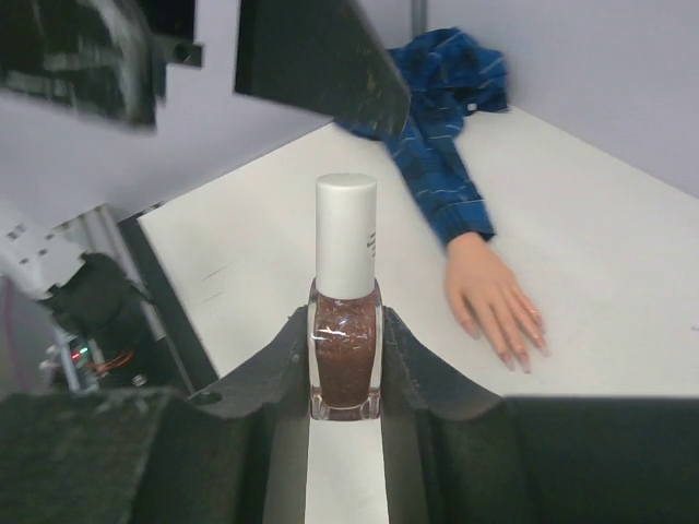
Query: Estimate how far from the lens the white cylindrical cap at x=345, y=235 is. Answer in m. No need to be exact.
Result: 0.11 m
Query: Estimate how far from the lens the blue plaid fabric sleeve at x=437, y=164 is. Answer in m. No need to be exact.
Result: 0.69 m
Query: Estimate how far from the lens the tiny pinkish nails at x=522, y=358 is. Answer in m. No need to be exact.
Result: 0.49 m
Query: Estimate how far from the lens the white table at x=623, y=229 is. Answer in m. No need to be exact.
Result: 0.60 m
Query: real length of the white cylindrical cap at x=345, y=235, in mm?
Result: 34 mm
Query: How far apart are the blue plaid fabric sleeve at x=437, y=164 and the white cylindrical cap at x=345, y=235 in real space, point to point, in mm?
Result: 615 mm
